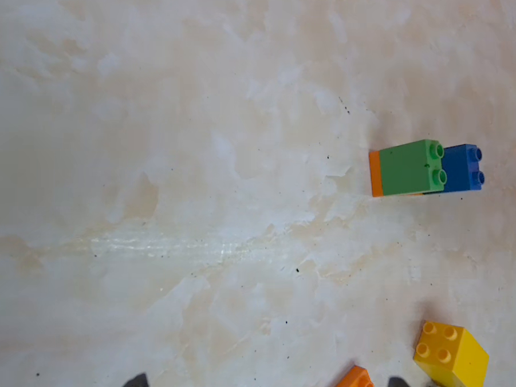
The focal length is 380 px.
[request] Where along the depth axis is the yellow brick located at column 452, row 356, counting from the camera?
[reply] 10.6 inches
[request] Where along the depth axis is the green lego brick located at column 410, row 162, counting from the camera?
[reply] 10.1 inches
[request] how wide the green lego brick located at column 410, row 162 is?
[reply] 1.6 inches
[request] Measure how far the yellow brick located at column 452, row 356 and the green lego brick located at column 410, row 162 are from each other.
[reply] 5.2 inches
